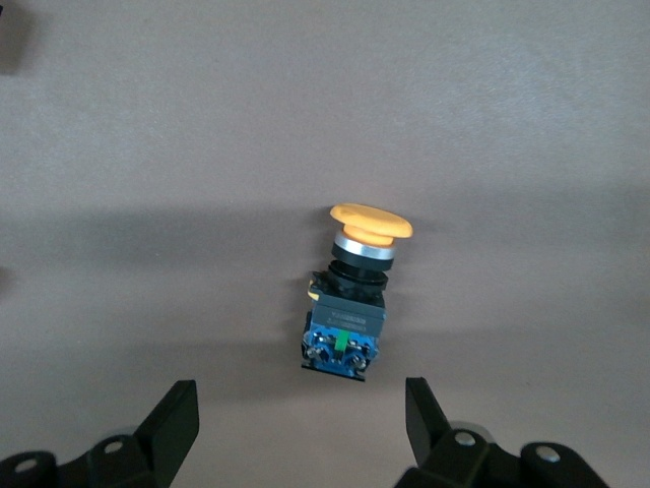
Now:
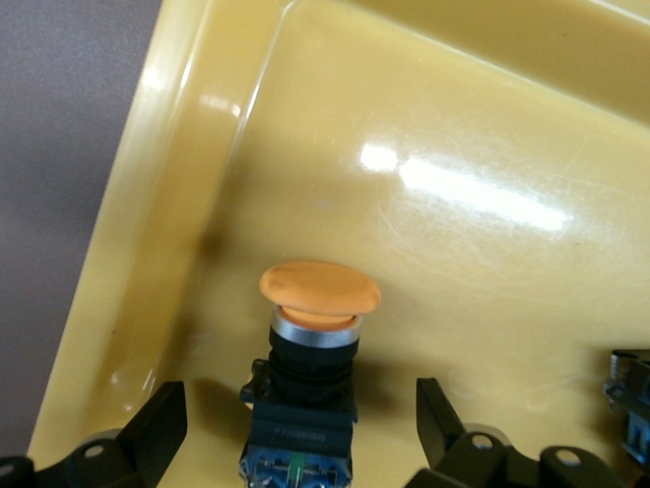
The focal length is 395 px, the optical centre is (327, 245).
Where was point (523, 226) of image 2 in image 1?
out of view
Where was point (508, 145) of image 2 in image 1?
out of view
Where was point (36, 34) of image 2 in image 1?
out of view
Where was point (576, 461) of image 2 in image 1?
on the gripper
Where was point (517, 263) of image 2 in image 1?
out of view
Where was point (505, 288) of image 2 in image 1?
out of view
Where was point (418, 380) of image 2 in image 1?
on the gripper
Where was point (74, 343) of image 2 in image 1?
out of view
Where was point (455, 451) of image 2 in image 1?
on the gripper
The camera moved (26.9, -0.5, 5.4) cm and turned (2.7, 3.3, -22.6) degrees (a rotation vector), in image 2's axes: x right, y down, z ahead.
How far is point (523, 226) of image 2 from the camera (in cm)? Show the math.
Same point in image 1: out of view, so can't triangulate
Estimated depth: about 14.1 cm
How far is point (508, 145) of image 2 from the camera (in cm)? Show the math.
Same point in image 1: out of view, so can't triangulate
Estimated depth: about 13.7 cm
